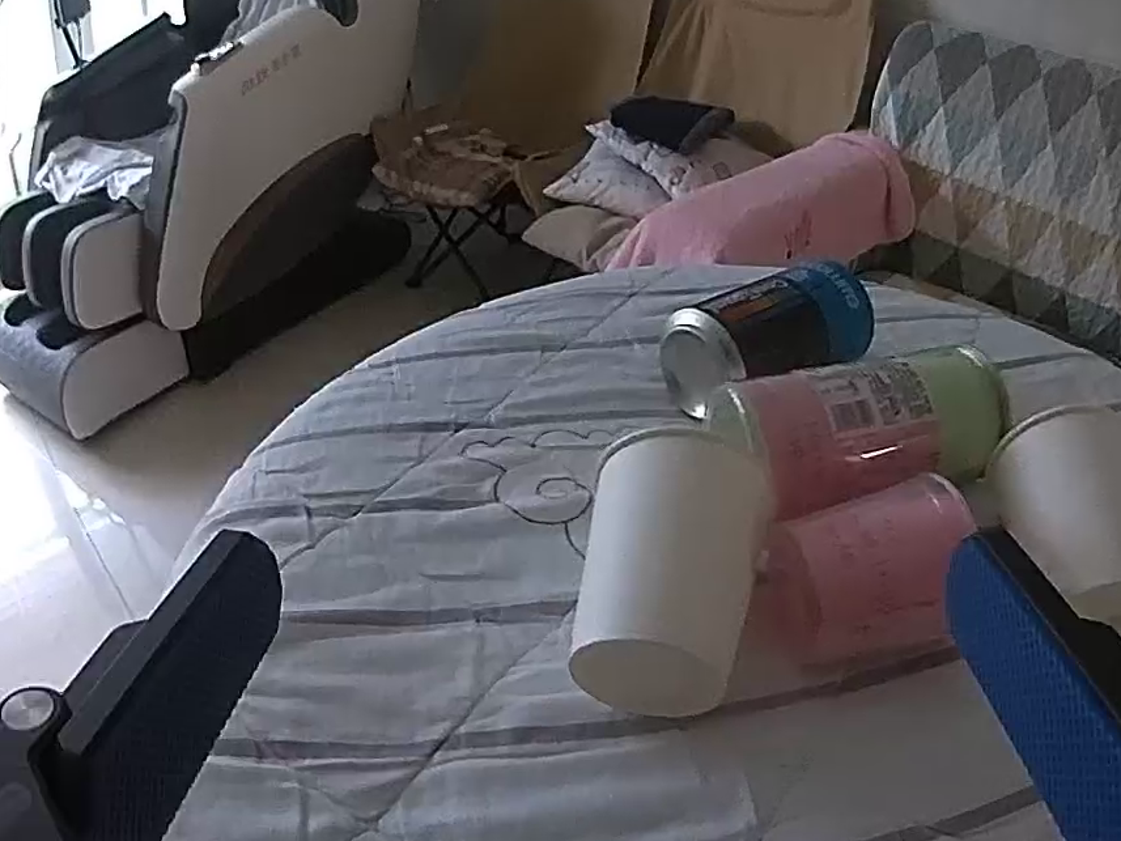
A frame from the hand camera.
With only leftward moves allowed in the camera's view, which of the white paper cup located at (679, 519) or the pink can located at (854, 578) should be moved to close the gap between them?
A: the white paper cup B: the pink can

B

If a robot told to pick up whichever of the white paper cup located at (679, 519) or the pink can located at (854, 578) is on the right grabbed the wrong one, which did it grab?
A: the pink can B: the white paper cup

B

